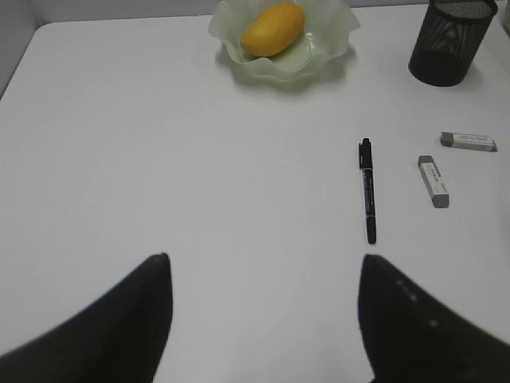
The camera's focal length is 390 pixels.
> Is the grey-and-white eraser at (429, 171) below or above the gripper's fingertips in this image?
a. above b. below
a
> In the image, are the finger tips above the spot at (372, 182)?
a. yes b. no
b
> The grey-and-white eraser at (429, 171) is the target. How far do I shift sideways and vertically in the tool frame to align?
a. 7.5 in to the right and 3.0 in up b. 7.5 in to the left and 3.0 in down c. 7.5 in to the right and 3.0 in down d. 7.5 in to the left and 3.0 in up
c
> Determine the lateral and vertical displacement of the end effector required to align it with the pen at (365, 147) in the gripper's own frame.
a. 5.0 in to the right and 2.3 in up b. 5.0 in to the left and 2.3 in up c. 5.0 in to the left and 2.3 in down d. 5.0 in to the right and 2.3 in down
d
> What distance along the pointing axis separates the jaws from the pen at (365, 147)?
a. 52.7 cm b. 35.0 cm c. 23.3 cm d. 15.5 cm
b
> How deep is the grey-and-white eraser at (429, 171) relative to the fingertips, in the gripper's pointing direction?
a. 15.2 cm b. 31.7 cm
b
